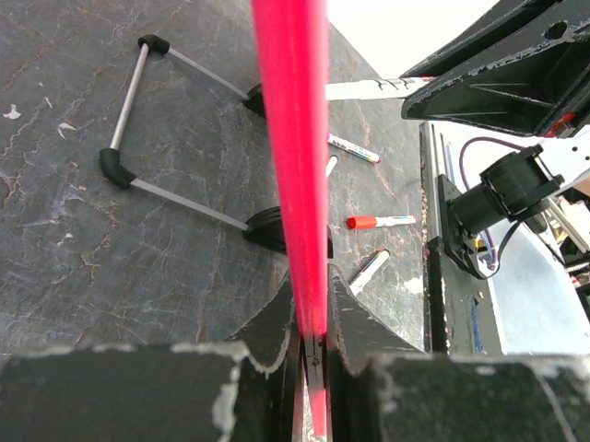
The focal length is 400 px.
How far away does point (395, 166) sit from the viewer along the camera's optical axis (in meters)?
0.554

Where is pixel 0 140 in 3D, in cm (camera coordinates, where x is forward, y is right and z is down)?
(20.9, -14.7, -4.0)

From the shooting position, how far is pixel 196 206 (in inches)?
10.62

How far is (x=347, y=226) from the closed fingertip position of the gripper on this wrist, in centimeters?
24.2

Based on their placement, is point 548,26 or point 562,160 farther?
point 562,160

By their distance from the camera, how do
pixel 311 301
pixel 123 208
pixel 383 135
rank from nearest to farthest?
pixel 311 301, pixel 123 208, pixel 383 135

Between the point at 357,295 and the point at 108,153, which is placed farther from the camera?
the point at 357,295

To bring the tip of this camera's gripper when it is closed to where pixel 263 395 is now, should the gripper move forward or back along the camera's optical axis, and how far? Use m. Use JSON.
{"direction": "back", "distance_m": 0.103}

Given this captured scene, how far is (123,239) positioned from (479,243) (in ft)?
1.773

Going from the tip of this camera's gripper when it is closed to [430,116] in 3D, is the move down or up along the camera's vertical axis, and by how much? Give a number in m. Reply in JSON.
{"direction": "up", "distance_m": 0.079}

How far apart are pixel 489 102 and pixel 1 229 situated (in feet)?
0.833

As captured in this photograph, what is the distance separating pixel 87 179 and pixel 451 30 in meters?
0.692

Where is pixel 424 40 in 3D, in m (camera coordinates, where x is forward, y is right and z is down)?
(0.715, 0.238, -0.330)

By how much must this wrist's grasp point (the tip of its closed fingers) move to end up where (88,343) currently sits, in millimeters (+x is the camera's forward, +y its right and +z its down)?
(38, -101, 37)

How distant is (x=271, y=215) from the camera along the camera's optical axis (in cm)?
30.3

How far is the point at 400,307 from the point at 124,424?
369mm

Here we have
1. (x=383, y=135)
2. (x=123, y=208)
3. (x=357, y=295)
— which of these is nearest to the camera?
(x=123, y=208)

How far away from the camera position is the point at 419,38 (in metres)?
0.714

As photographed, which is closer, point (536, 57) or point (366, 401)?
point (366, 401)

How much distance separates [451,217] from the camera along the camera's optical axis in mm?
564

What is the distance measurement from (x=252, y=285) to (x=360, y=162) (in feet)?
0.882

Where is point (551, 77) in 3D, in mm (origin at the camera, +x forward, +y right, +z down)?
(204, 138, -77)

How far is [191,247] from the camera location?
252mm

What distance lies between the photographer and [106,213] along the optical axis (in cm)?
22.6

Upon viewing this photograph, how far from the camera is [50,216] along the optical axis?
0.675 feet

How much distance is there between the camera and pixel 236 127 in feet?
1.141

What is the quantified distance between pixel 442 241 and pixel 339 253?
0.712 feet
